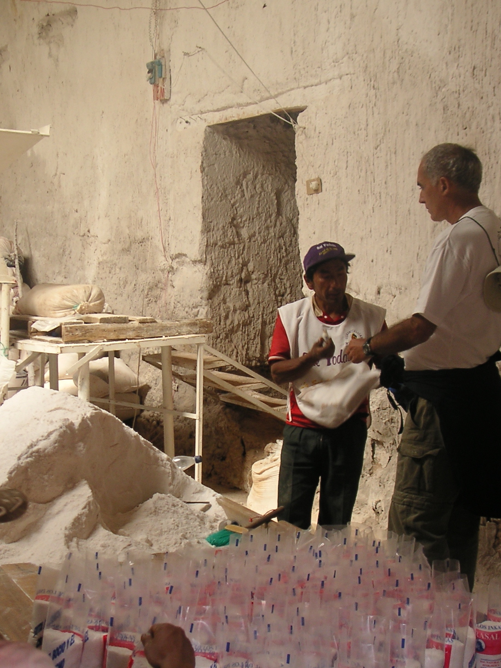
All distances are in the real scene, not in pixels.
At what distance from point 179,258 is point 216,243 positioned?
1.17 feet

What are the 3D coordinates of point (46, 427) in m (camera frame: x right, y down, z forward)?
(-0.73, 0.34, 2.55)

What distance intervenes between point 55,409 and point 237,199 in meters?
3.19

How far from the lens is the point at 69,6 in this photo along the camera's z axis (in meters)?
6.80

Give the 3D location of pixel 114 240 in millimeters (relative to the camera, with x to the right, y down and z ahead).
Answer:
(-1230, -841, 6402)

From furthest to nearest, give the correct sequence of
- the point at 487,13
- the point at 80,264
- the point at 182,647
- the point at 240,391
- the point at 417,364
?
the point at 80,264 > the point at 240,391 > the point at 487,13 > the point at 417,364 > the point at 182,647

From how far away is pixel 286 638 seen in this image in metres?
1.33

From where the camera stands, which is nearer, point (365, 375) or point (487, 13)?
point (365, 375)

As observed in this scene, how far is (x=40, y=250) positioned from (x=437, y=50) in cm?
526

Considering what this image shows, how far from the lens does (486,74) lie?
3.34m

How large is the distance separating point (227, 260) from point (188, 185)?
646 millimetres

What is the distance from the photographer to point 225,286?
5.49 meters

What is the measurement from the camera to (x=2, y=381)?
5260mm

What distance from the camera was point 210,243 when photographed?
5377mm

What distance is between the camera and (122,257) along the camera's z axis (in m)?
6.28

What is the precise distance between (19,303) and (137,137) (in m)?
1.79

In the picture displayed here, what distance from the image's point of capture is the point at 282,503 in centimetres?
286

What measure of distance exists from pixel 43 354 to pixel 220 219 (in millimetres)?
1655

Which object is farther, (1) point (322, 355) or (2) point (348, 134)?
(2) point (348, 134)

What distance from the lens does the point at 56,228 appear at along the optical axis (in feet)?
24.2

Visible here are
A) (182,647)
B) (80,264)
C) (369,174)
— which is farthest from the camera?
(80,264)

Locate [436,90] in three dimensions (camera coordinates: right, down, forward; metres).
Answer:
(0.93, -1.22, 3.58)

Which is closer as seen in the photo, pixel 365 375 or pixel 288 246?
pixel 365 375
